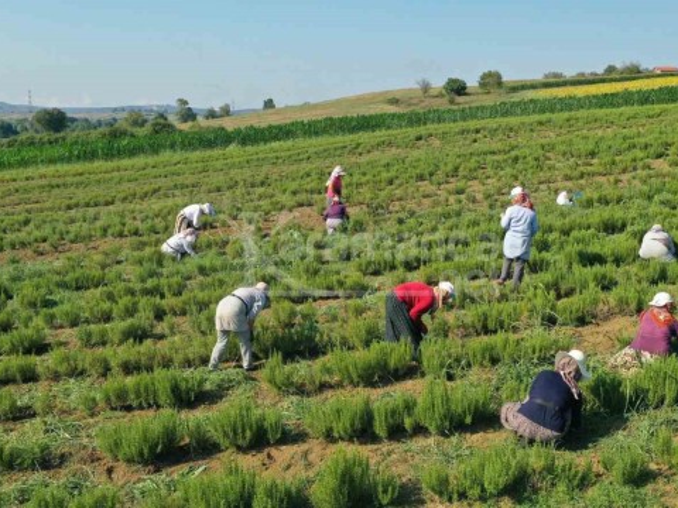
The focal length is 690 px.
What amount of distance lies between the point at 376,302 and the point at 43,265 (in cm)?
755

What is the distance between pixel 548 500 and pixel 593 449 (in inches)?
32.8

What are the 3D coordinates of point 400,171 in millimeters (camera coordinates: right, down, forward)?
(1972, -2648, 22171)

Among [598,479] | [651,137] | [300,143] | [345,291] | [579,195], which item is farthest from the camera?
[300,143]

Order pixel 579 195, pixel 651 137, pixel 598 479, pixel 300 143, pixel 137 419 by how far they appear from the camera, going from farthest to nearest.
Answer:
pixel 300 143 → pixel 651 137 → pixel 579 195 → pixel 137 419 → pixel 598 479

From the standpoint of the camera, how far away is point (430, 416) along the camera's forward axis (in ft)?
17.4

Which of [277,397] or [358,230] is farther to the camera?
[358,230]

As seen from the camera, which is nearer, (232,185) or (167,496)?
(167,496)

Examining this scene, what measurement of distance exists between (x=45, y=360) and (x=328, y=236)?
6700 mm

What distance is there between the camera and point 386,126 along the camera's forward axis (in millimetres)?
45772

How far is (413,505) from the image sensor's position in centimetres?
457

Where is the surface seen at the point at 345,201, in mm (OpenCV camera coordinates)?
(170, -1394, 18253)

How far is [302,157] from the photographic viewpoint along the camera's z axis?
30.4 m

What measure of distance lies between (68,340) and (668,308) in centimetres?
691

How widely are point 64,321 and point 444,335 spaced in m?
5.19

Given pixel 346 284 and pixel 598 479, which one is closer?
pixel 598 479

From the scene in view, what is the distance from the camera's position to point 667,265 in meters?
8.60

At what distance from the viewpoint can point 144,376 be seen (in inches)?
260

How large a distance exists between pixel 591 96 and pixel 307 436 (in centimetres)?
4501

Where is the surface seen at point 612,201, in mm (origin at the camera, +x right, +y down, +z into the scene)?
(5644, -1094, 14164)

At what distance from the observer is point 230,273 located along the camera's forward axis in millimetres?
11203

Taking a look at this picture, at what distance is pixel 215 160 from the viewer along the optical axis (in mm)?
33213

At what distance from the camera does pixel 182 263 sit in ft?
40.2
